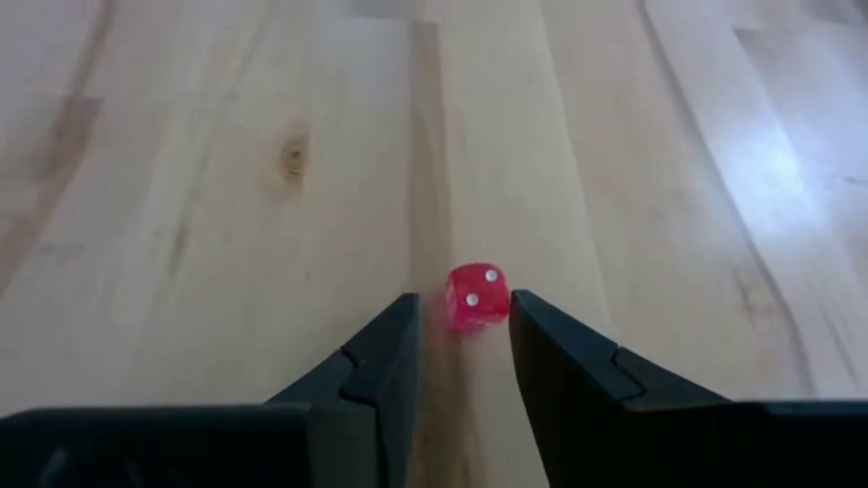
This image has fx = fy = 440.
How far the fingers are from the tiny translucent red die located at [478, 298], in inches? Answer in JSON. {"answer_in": 0.2}
